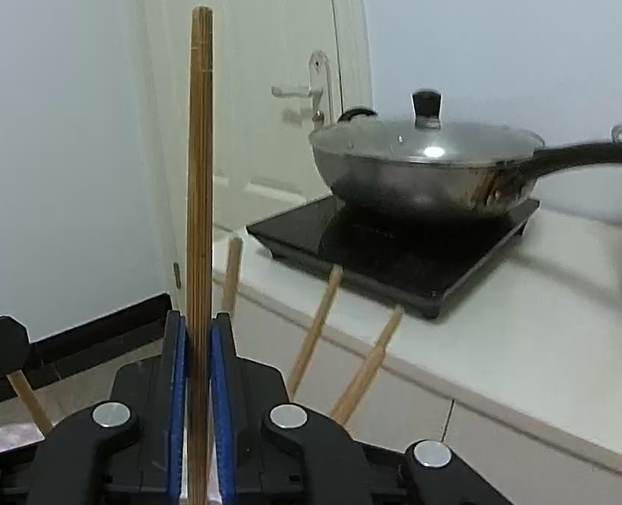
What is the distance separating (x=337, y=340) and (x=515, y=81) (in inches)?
21.17

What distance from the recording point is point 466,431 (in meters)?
0.370

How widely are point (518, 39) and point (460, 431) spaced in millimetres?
603

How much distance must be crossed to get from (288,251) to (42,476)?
1.614 feet

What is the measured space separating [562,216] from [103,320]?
1594mm

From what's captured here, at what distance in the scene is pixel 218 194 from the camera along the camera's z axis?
1.401 m

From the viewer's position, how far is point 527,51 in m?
0.653

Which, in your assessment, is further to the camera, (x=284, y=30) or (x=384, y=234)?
(x=284, y=30)

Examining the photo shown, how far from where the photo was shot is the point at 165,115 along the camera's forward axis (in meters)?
1.461

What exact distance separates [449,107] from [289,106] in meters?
0.422

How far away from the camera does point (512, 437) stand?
336 millimetres

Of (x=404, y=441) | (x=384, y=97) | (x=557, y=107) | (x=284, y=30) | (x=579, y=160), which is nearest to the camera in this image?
(x=579, y=160)

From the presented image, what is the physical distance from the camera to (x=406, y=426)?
1.374ft

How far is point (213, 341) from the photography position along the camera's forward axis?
107 millimetres

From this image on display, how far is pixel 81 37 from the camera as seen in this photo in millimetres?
1307

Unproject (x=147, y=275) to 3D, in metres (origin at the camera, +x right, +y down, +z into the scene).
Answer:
(-0.642, 0.095, 1.761)

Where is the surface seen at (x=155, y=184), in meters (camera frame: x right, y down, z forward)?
(-0.573, -0.254, 1.648)

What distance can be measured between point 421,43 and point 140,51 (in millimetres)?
1078

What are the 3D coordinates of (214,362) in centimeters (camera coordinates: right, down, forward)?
(-2.1, 2.5, 10.0)

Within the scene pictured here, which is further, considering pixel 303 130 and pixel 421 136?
pixel 303 130

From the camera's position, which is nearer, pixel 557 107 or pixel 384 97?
pixel 557 107

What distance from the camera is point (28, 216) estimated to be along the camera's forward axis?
135.4 cm

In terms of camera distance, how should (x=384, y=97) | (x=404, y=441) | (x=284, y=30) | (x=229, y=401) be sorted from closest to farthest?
(x=229, y=401) < (x=404, y=441) < (x=384, y=97) < (x=284, y=30)
